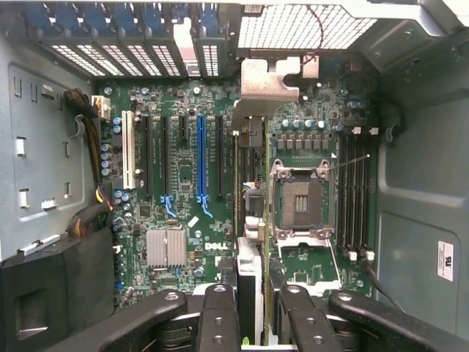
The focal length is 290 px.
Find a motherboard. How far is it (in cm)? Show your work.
Location: (174, 163)
Edges: (112, 189), (375, 178)
Size in pixels = sqrt((375 - 112)**2 + (189 - 178)**2) = 263 px
True size ~ 30.7 cm
Distance = focal length * true size / size in pixels = 290 * 30.7 / 263 = 33.9 cm
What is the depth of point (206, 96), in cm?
32.9
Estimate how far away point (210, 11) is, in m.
0.205
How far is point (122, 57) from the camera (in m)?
0.258
